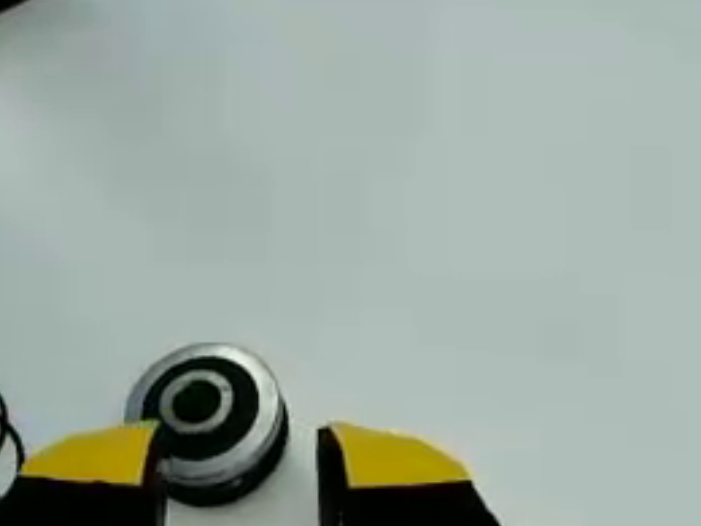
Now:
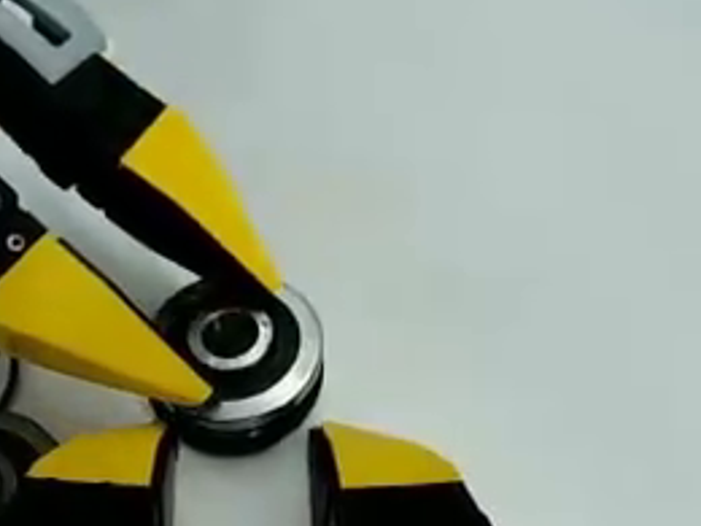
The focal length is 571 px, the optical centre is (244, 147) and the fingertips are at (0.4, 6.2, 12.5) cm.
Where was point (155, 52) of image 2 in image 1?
[118, 132]
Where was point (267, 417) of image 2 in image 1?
[239, 469]
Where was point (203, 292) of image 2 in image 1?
[171, 364]
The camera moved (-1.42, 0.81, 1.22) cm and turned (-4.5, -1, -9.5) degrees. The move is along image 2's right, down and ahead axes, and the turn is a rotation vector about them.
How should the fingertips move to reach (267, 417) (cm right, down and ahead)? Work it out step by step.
Same point in image 1: (239, 469)
Lens distortion: too large to triangulate
Estimated depth: about 11.2 cm
Right of the camera: about 0.5 cm
Down from the camera: about 5.8 cm
Offset = (right, down, depth) - fingertips = (0.5, 5.8, 11.2) - (0.4, 6.2, 12.5) = (0.1, -0.4, -1.3) cm
Would the fingertips close on that exact spot? yes
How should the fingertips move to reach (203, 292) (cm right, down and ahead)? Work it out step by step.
Same point in image 1: (171, 364)
Lens distortion: too large to triangulate
Estimated depth: about 13.3 cm
Right of the camera = (x - centre x) * depth / focal length = (203 - 244) * 13.3 / 571 = -1.0 cm
Down from the camera = (y - centre y) * depth / focal length = (292 - 147) * 13.3 / 571 = 3.4 cm
Offset = (right, down, depth) - fingertips = (-1.0, 3.4, 13.3) - (0.4, 6.2, 12.5) = (-1.4, -2.8, 0.8) cm
Would the fingertips close on that exact spot? no
